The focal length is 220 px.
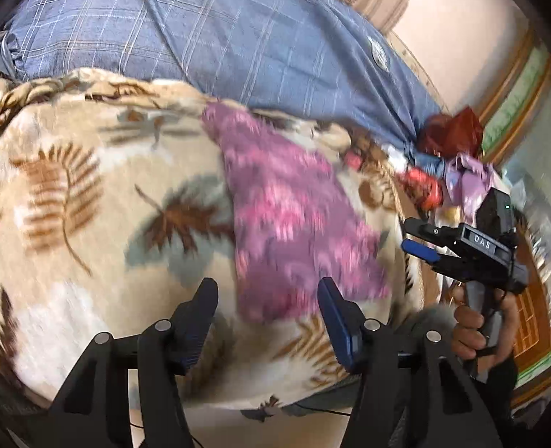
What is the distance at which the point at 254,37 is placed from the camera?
359mm

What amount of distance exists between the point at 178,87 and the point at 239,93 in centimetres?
13.7

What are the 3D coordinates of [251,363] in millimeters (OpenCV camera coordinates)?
(-21, 129, 176)

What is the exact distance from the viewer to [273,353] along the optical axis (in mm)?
191

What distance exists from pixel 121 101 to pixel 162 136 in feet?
0.441

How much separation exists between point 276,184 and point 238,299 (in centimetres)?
12.6

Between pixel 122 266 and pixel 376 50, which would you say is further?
pixel 376 50

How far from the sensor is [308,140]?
0.488 m

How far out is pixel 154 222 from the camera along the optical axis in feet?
0.628

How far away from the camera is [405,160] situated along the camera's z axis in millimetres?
629

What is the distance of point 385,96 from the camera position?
558 mm

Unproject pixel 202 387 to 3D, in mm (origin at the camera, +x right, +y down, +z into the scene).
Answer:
(-60, 138, 143)

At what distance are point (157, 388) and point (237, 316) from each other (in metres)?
0.152

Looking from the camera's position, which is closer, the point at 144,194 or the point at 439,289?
the point at 144,194

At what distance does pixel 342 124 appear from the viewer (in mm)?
546

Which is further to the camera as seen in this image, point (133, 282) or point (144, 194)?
point (144, 194)

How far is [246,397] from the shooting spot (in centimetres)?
16.4

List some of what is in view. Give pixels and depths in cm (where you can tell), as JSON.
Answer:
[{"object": "purple flowered cloth", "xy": [296, 223]}, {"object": "leaf-patterned blanket", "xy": [81, 205], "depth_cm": 15.3}]
